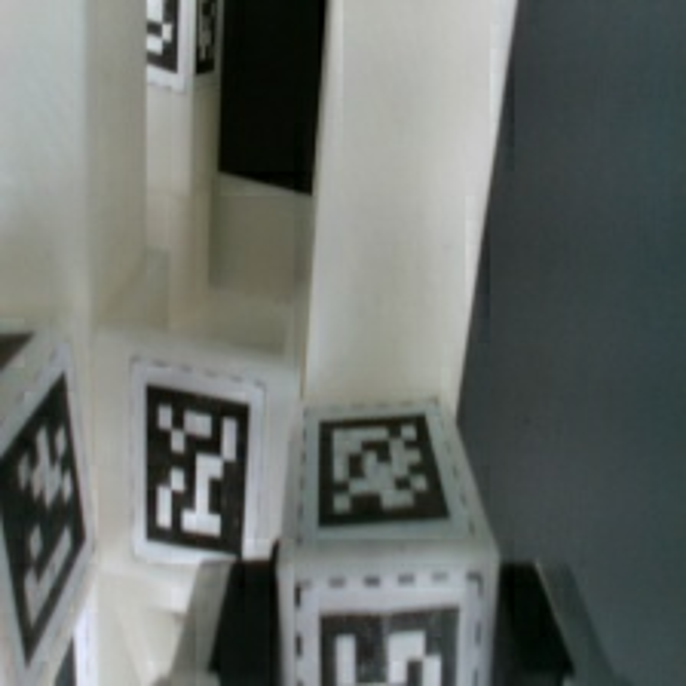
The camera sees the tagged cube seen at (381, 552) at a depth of 0.06m.
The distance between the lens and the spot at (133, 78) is 0.11m.
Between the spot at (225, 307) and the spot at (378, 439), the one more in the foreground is the spot at (378, 439).
